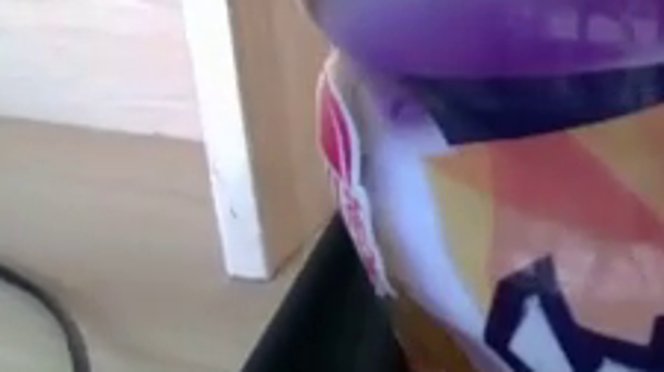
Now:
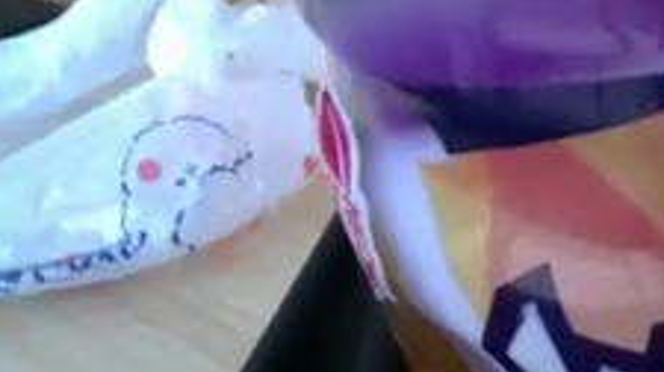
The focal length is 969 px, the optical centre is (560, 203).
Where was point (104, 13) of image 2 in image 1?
out of view
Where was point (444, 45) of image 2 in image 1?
on the gripper
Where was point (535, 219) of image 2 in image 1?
moved
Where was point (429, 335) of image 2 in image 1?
on the gripper
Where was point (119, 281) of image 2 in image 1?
out of view
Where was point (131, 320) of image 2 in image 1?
out of view
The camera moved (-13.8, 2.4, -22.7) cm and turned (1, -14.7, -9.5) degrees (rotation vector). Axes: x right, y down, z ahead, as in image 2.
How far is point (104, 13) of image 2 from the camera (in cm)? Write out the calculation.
In image 1: out of view, so can't triangulate
Depth by eye ~ 65.7 cm
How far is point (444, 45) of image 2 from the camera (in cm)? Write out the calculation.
In image 1: it moves with the camera, so can't triangulate
Depth by eye ~ 6.4 cm
